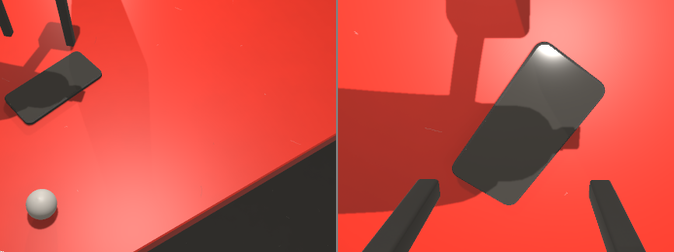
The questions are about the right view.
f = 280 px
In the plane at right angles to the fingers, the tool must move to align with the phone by 0.2 inches to the right and 0.2 inches up.
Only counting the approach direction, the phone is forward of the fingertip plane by 3.8 inches.
